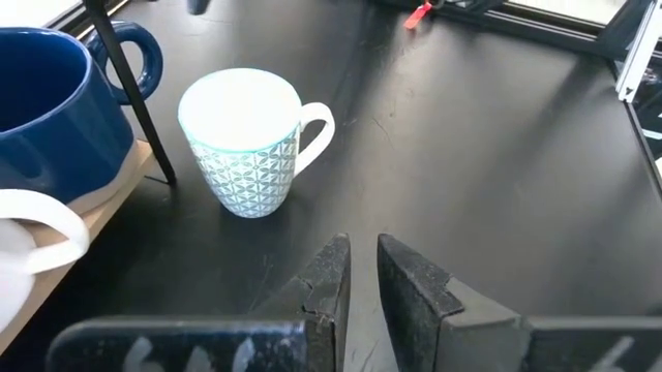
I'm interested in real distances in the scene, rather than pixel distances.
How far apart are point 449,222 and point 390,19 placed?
35.9 cm

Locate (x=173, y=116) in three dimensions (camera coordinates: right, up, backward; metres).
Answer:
(-0.175, 0.079, -0.362)

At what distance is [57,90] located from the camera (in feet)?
0.834

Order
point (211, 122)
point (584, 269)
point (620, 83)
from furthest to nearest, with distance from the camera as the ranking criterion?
point (620, 83) > point (584, 269) > point (211, 122)

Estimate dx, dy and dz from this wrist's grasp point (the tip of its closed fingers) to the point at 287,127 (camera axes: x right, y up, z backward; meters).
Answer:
(-0.042, 0.061, -0.120)

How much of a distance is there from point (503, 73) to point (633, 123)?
0.595ft

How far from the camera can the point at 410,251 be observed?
0.090m

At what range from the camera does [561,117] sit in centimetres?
43.5

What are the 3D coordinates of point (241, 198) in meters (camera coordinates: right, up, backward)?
(-0.074, -0.008, -0.267)

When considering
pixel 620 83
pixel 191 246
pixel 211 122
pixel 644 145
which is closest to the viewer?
pixel 211 122

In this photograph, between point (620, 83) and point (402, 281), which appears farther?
point (620, 83)

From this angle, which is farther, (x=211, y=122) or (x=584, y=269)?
(x=584, y=269)

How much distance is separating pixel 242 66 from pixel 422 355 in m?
0.422

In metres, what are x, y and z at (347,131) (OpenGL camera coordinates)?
(0.015, 0.064, -0.377)

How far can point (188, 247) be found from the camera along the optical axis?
0.283 metres

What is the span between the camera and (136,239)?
0.923 feet

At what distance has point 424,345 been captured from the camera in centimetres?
6.7

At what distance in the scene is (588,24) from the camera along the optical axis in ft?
1.770

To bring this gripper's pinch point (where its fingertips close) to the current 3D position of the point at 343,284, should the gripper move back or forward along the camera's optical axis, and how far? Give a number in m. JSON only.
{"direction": "back", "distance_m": 0.034}

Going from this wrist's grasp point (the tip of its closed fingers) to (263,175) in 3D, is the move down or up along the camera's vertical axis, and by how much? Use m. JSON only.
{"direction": "up", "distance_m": 0.029}

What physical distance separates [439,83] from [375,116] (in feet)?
0.383

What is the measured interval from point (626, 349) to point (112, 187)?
274 millimetres

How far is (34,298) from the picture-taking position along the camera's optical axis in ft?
0.644

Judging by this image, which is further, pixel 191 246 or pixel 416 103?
pixel 416 103

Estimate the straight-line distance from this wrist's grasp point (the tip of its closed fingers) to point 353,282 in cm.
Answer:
18.2

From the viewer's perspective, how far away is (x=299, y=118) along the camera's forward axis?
0.771ft

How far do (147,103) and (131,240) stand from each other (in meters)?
0.167
